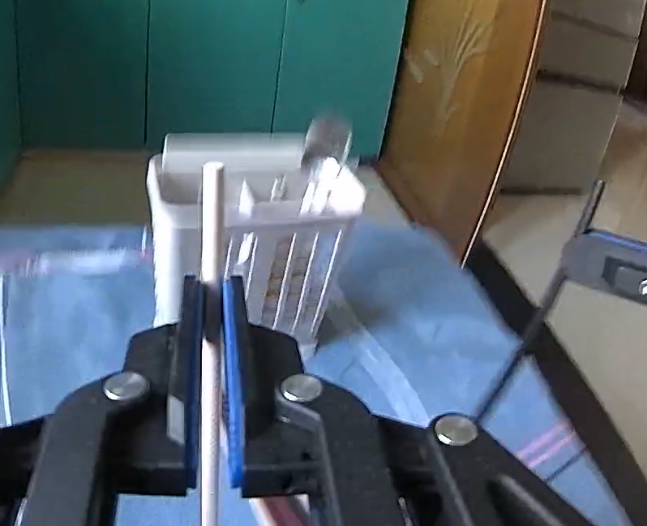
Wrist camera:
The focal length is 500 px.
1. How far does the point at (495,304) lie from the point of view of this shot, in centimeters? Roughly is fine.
about 133 centimeters
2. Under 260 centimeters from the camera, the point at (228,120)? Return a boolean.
true
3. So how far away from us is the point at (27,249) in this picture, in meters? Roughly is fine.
about 0.44 meters
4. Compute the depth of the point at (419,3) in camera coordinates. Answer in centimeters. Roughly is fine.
about 146 centimeters
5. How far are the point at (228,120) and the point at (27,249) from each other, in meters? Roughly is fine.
about 1.21 meters
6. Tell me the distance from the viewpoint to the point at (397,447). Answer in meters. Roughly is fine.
about 0.08 meters
